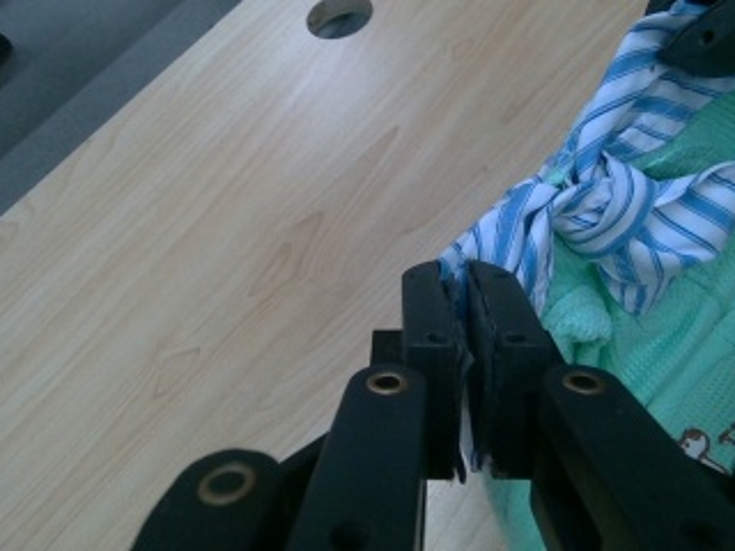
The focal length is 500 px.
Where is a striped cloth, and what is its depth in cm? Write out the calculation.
Location: (651, 226)
Edges: (572, 128), (717, 251)
Size in pixels = sqrt((717 - 572)^2 + (251 - 128)^2) = 190 px
Actual size: about 4.2 cm
Depth = focal length * actual size / size in pixels = 500 * 4.2 / 190 = 11.1 cm
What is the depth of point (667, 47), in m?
0.109
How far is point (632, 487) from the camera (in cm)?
5.0
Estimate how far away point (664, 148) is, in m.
0.118
